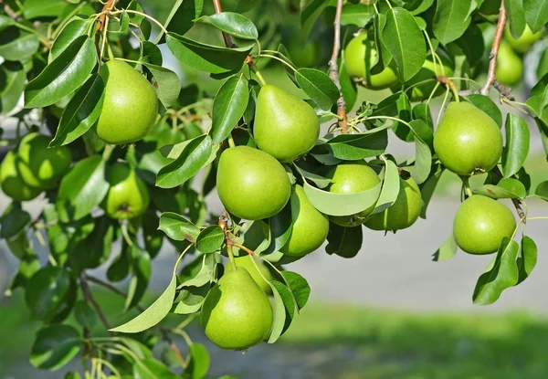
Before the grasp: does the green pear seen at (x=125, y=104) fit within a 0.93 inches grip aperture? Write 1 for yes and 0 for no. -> 0
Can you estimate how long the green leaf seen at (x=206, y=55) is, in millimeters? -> 76 millimeters end to end.
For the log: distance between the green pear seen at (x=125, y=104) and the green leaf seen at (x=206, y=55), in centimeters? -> Roughly 9.4 centimeters in a straight line.
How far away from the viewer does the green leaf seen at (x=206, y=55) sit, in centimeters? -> About 113.5 centimeters from the camera.
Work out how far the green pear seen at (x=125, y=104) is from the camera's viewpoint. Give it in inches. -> I'd estimate 43.7 inches.
